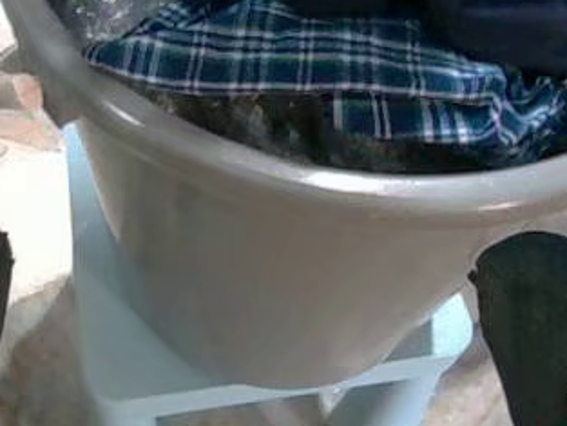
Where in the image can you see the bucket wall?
[334, 271]

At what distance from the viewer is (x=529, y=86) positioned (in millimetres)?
295

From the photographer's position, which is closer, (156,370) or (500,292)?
(500,292)

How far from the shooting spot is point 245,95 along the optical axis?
0.260 meters

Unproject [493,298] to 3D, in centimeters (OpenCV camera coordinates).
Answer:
(2.8, 1.2, 10.4)

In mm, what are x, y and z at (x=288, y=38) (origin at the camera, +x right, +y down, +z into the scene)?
(1, -61, 265)

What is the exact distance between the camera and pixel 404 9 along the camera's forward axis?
27.8cm

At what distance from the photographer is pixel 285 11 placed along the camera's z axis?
27.2 centimetres

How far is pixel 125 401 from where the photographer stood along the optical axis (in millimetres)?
514

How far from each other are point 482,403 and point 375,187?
67.2cm

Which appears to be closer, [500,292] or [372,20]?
[500,292]

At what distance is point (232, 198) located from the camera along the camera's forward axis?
257mm

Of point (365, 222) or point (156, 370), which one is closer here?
point (365, 222)

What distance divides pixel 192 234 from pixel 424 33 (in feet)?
0.400

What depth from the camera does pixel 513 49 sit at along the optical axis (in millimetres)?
280

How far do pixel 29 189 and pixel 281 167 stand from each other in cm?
73.4

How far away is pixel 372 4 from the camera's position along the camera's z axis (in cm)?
27.5
